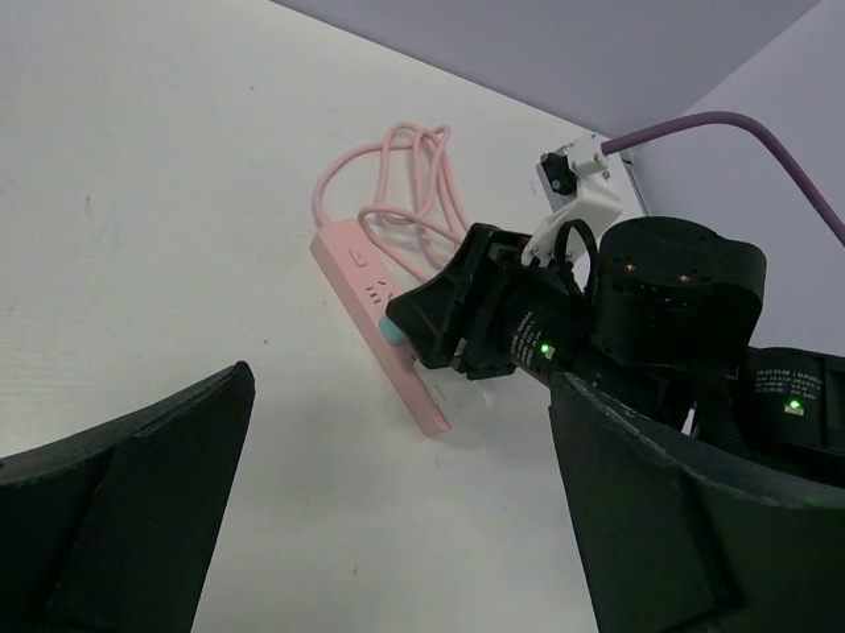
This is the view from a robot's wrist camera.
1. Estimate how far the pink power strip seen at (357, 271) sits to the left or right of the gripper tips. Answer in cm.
Left: 5.1 centimeters.
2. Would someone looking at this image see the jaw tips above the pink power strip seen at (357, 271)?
No.
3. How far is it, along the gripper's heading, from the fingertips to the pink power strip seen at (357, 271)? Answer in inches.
Approximately 9.0 inches.
